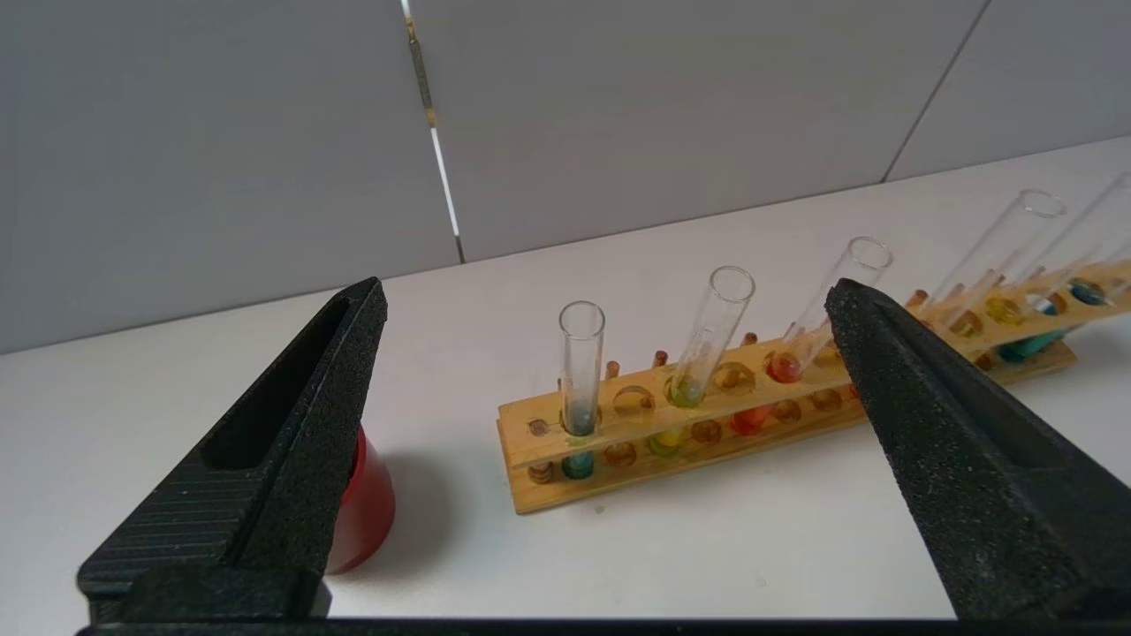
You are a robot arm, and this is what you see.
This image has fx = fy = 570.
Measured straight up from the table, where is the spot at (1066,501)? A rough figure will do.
approx. 30 centimeters
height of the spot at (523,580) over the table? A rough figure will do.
approx. 0 centimeters
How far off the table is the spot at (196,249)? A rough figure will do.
approx. 8 centimeters
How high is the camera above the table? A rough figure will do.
approx. 37 centimeters
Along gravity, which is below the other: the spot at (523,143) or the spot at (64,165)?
the spot at (523,143)
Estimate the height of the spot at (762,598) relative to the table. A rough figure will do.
approx. 0 centimeters
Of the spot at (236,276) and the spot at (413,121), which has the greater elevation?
the spot at (413,121)
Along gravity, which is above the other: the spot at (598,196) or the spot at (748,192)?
the spot at (598,196)
